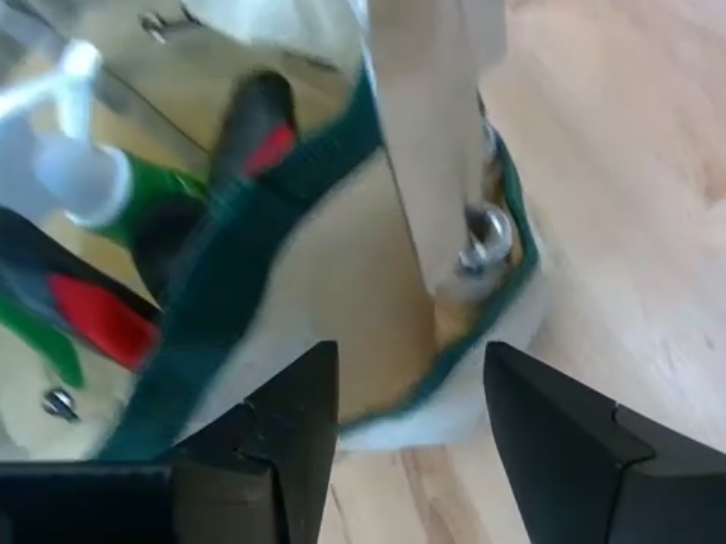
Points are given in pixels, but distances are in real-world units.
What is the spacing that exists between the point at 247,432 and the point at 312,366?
0.026m

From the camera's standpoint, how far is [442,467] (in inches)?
7.71

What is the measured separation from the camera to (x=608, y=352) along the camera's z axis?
178 mm

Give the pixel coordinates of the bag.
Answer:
(403, 384)

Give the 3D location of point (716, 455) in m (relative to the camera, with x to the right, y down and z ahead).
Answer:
(0.044, 0.023, 0.060)

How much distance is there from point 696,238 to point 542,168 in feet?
0.215

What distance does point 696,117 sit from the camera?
18.6 cm

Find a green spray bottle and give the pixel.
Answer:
(109, 182)

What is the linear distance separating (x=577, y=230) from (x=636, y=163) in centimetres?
3.5

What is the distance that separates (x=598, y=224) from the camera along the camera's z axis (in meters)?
0.193

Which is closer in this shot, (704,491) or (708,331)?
(704,491)

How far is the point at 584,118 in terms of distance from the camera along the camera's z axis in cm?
20.9

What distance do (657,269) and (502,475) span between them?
0.314 feet

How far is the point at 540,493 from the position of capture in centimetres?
7.9

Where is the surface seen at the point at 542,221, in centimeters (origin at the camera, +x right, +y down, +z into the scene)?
(7.5, -2.1, 20.5)

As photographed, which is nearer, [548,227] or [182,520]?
[182,520]

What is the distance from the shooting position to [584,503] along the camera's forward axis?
2.60 inches

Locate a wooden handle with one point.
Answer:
[433, 138]

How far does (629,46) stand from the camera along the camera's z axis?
0.208 meters

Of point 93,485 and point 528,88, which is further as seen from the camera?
point 528,88
